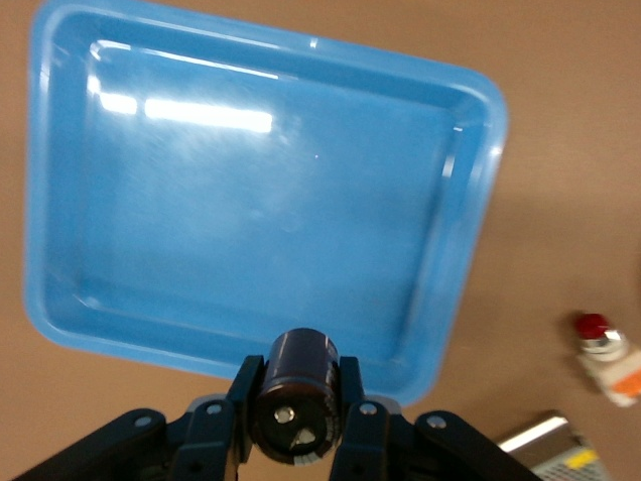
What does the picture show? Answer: A black gripper holds a dark cylindrical component by an empty blue tray on a brown surface, with a red-topped object and a metal box partly in view at the right.
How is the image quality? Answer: Slightly soft, with bright glare on the tray.
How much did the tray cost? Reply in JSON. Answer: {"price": null, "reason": "can't tell from the photo"}
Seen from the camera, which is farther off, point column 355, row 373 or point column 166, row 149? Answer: Point column 166, row 149.
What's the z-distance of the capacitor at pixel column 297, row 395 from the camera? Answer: 4.8 in.
